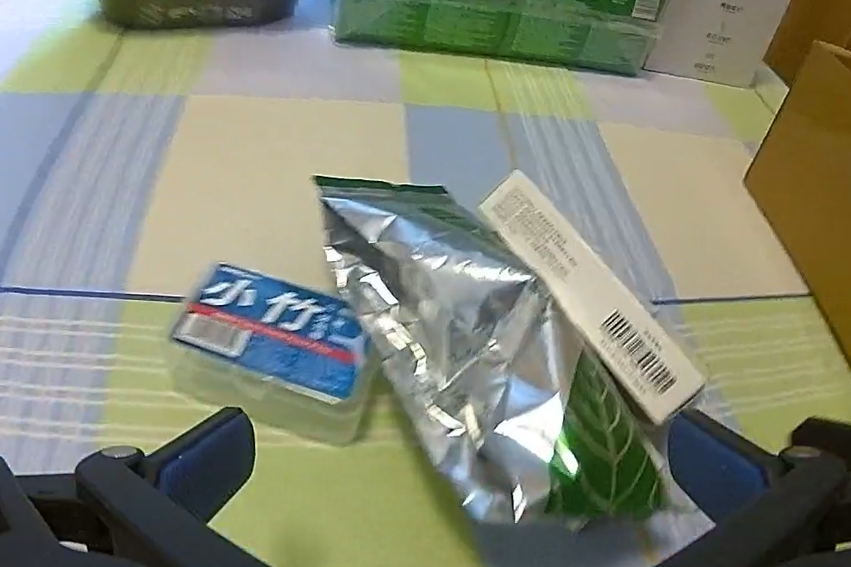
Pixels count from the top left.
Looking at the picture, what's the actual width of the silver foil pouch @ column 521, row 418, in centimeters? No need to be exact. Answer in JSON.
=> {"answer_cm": 7}
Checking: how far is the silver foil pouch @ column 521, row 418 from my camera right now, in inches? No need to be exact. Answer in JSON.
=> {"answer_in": 8}
